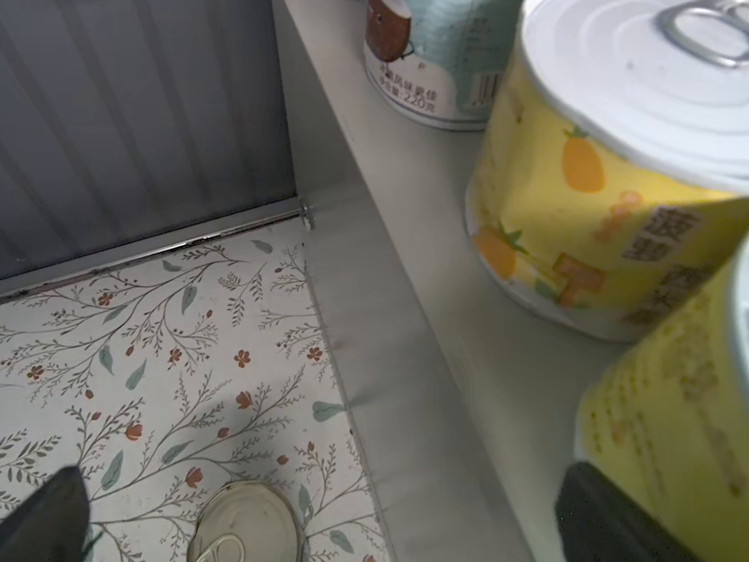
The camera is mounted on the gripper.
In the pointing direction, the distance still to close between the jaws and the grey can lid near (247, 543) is 13.5 cm.
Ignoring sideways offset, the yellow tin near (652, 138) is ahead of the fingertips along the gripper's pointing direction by 2.8 cm.
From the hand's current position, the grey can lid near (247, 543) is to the left.
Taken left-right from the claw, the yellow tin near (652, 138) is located 6.5 cm to the right.
